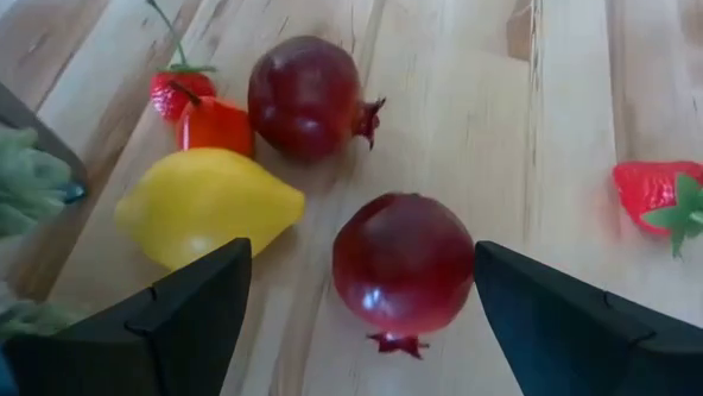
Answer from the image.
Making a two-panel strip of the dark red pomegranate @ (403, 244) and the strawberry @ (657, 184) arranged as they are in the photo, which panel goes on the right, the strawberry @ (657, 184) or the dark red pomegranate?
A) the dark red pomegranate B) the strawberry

B) the strawberry

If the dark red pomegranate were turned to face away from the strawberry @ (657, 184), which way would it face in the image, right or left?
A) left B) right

A) left

